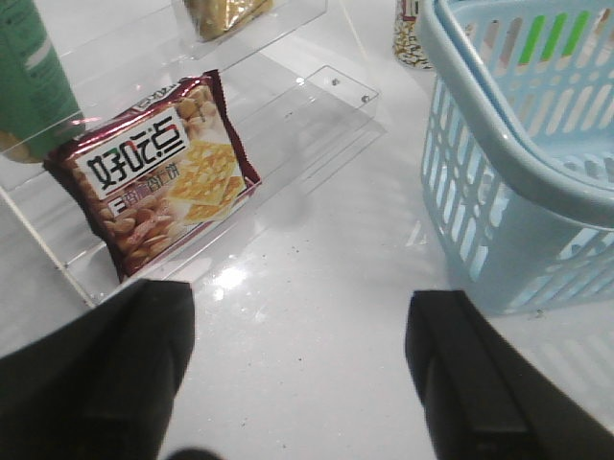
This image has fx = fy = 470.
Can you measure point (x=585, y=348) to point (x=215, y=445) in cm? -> Around 28.3cm
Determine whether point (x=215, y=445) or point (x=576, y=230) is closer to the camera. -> Point (x=576, y=230)
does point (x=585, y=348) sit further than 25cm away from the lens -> Yep
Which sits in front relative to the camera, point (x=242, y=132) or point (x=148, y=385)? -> Point (x=148, y=385)
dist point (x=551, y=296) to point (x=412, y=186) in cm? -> Around 16.4cm
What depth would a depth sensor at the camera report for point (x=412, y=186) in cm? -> Around 46.8cm
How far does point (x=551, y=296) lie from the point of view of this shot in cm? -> Around 35.3cm
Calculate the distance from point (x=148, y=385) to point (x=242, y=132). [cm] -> Around 45.6cm
